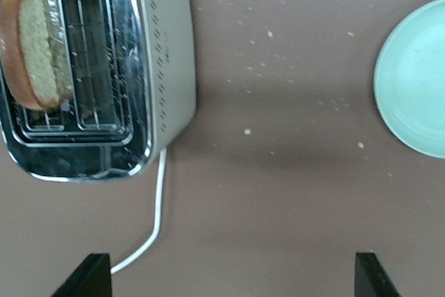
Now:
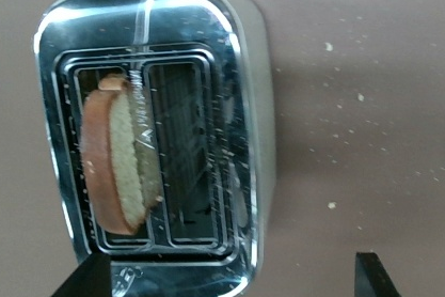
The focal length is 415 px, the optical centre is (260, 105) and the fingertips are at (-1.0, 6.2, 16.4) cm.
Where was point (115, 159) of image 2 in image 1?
[24, 41]
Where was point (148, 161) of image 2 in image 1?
[61, 56]
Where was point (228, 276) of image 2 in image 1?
[127, 155]
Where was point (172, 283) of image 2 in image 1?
[82, 161]
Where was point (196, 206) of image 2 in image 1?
[107, 104]
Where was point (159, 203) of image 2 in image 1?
[70, 92]
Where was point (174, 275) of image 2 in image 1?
[83, 154]
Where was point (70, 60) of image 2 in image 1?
out of view
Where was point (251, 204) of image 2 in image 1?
[143, 93]
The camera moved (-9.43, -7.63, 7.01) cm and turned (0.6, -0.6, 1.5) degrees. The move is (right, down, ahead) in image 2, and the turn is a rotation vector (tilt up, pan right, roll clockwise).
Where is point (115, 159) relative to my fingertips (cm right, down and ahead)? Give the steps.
Same point in image 1: (24, 41)
Lens distortion: small
Corrected for the turn = (24, 41) rotated by (-0.6, 0.6, -1.5) degrees = (29, 52)
Disparity in y = 52 − 159 = -107 px
Pixels from centre = 52 − 105 = -53 px
Depth = (focal length × move down − pixels from centre × move ahead) ÷ disparity = (415 × (-7.63) − (-53) × 7.01) ÷ (-107) = (-3166.45 − (-371.53)) ÷ (-107) = -2794.92 ÷ (-107) = 26.1 cm
Right of the camera = (x − centre x) × depth ÷ focal length = (115 − 260) × 26.1 ÷ 415 = -9.1 cm
Down from the camera = (y − centre y) × depth ÷ focal length = (159 − 105) × 26.1 ÷ 415 = 3.4 cm
From the fingertips = (right, down, depth) − fingertips = (-9.1, 3.4, 26.1) − (-1.0, 6.2, 16.4) = (-8.1, -2.8, 9.7) cm
Between the fingers? no
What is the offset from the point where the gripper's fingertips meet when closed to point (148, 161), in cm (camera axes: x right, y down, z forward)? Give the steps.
Same point in image 1: (61, 56)
Lens distortion: small
Corrected for the turn = (61, 56) rotated by (-0.6, 0.6, -1.5) degrees = (65, 66)
Disparity in y = 66 − 161 = -95 px
Pixels from centre = 66 − 105 = -39 px
Depth = (focal length × move down − pixels from centre × move ahead) ÷ disparity = (415 × (-7.63) − (-39) × 7.01) ÷ (-95) = (-3166.45 − (-273.39)) ÷ (-95) = -2893.06 ÷ (-95) = 30.5 cm
Right of the camera = (x − centre x) × depth ÷ focal length = (148 − 260) × 30.5 ÷ 415 = -8.2 cm
Down from the camera = (y − centre y) × depth ÷ focal length = (161 − 105) × 30.5 ÷ 415 = 4.1 cm
From the fingertips = (right, down, depth) − fingertips = (-8.2, 4.1, 30.5) − (-1.0, 6.2, 16.4) = (-7.2, -2.1, 14.1) cm
Between the fingers? no
